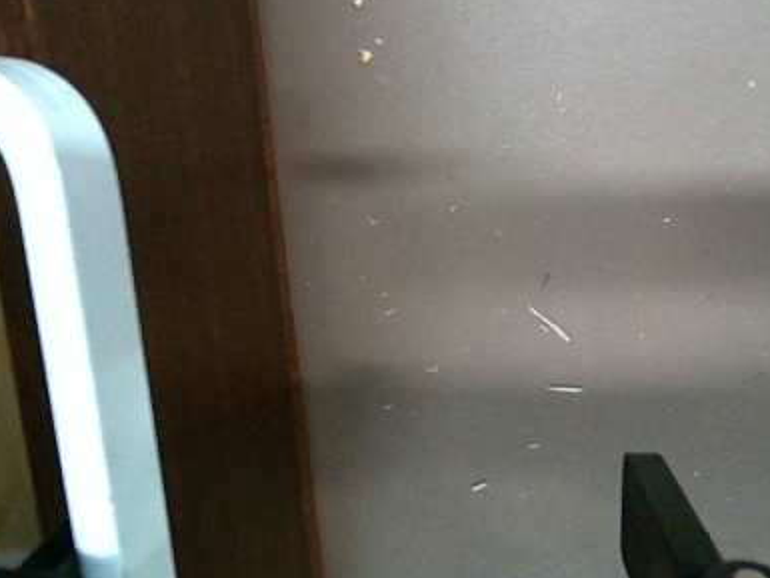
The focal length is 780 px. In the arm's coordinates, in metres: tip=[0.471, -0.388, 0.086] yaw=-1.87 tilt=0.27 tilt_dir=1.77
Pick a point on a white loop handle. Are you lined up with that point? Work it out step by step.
White loop handle: at (61, 301)
Where the gripper would land: (476, 328)
Offset right in the image: about -0.031 m
Offset up in the image: about 0.057 m
Image right, in the arm's axes = (cos(yaw), sin(yaw)) = (cos(-1.87), sin(-1.87)) = (-0.295, -0.956)
Image up, in the arm's axes = (-sin(yaw), cos(yaw)) = (0.956, -0.295)
Move = offset right * image right + offset up * image up = -0.031 * (-0.295, -0.956) + 0.057 * (0.956, -0.295) = (0.064, 0.013) m
New position = tip + move = (0.471, -0.388) + (0.064, 0.013) = (0.535, -0.375) m
Distance to move = sqrt(0.064^2 + 0.013^2) = 0.065 m
Lined up (within 0.02 m)? 0.065 >= 0.02, so no
